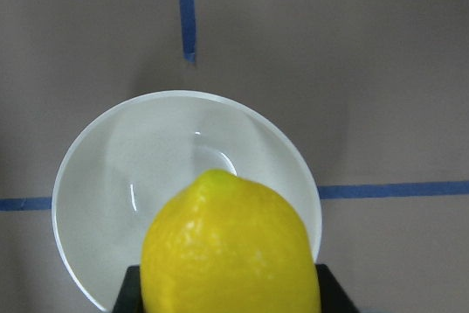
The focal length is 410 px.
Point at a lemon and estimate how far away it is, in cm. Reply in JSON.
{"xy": [228, 274], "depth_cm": 11.9}
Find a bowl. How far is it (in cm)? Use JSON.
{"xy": [145, 149], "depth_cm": 28.5}
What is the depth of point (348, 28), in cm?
26.2
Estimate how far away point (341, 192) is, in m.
0.285
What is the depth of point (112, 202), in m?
0.283
